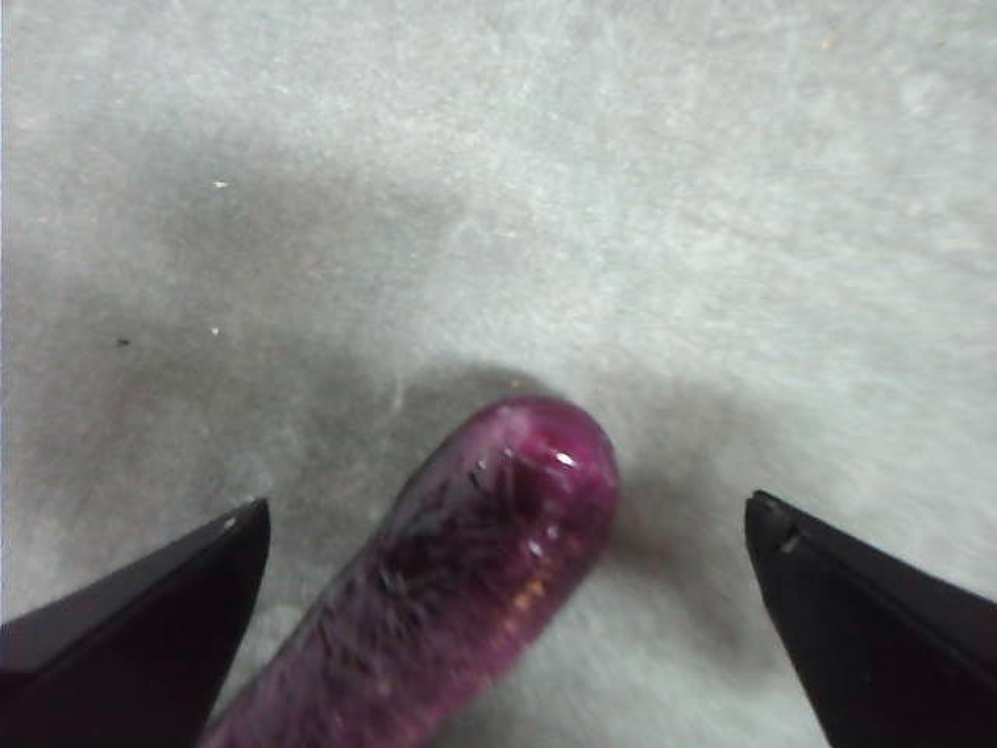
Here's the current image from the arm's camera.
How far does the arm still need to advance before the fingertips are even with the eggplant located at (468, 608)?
6mm

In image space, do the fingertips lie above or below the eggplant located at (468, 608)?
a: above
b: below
a: above

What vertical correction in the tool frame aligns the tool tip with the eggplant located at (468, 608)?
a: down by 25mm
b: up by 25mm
a: down by 25mm

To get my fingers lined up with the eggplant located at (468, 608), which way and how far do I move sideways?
left by 9mm

